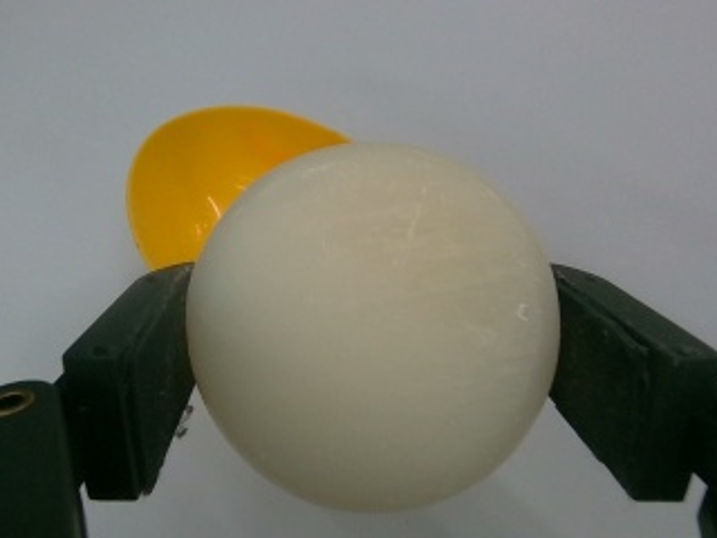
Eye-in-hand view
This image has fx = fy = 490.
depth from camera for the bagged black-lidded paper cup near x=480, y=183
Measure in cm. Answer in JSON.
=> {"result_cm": null}
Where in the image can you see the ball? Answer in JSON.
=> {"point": [373, 326]}
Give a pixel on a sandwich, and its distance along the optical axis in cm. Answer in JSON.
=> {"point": null, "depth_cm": null}
